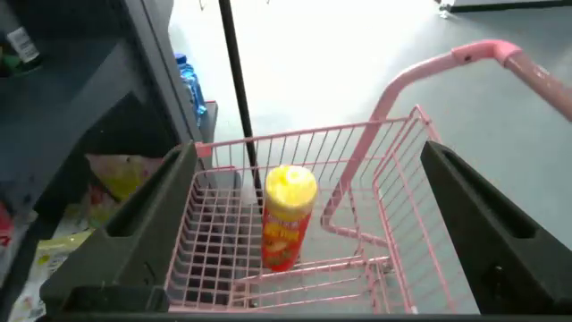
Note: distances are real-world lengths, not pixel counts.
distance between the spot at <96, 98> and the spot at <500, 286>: 41 centimetres.
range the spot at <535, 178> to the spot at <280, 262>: 162 centimetres.
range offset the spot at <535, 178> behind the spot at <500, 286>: 139 centimetres.
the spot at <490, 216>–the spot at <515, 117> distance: 224 centimetres.
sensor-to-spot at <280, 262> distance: 49 centimetres.
